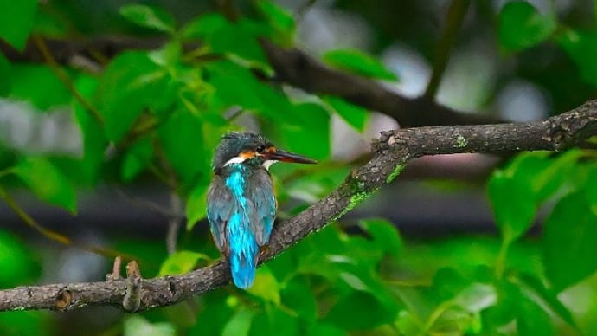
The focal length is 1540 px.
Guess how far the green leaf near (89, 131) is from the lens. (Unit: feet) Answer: It's about 4 feet away.
